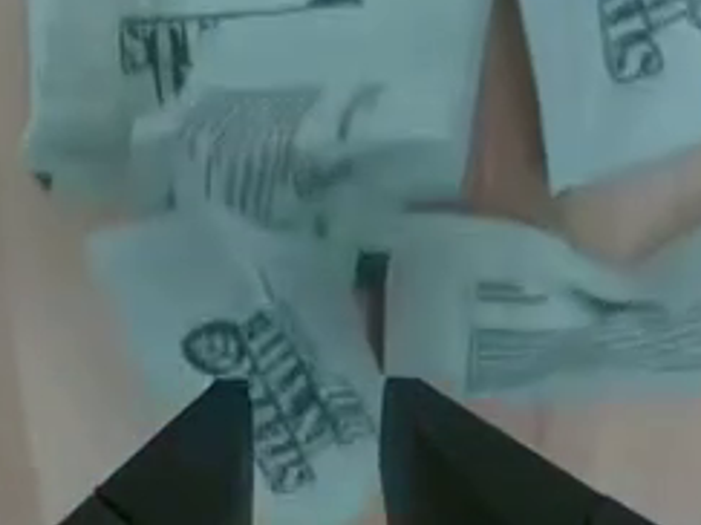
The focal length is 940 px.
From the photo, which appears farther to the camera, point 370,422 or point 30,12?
point 370,422

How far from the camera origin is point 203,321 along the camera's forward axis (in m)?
0.126

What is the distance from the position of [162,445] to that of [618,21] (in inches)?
3.24

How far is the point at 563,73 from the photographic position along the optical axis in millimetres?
128

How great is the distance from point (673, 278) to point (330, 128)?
0.058 metres

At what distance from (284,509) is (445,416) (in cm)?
5.4

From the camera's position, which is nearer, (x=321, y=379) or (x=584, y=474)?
(x=321, y=379)

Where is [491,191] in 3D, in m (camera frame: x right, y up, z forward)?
(0.019, 0.010, 0.135)

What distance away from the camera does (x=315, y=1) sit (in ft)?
0.387

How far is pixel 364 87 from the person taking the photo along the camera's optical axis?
0.401 feet

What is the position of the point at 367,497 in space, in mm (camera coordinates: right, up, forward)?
(2, -36, 146)

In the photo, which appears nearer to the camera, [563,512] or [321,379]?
[563,512]

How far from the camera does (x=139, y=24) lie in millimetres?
115

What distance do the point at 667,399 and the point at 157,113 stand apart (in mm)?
91

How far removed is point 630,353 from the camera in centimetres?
14.7

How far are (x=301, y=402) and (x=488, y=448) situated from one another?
0.158 ft

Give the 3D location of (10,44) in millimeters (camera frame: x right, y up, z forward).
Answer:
(-44, 28, 116)

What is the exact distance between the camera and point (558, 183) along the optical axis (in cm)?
13.4

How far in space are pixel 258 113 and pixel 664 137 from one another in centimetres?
5.7

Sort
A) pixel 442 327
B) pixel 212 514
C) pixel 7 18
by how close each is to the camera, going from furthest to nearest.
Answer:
pixel 442 327 > pixel 7 18 > pixel 212 514

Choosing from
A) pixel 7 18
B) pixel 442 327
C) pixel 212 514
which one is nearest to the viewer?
pixel 212 514

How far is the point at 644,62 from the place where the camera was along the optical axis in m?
0.130

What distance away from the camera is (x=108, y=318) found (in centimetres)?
13.1
